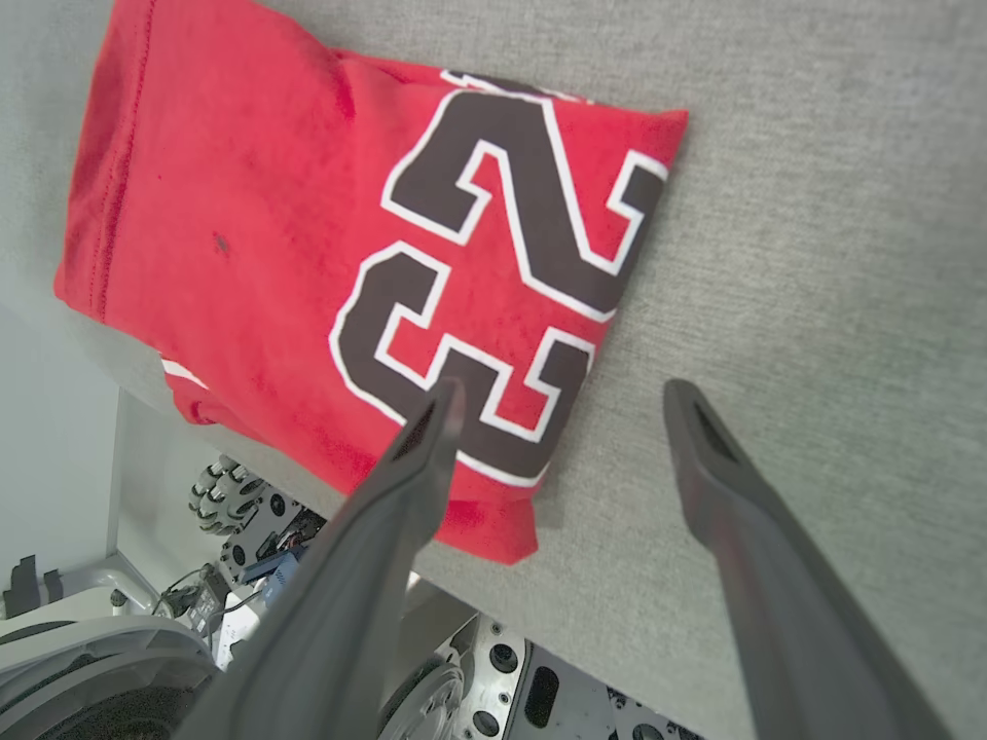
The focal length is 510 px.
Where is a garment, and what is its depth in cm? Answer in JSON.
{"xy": [358, 219], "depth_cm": 14.4}
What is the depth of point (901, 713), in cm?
5.1
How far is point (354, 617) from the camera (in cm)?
6.2
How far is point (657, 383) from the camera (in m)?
0.143
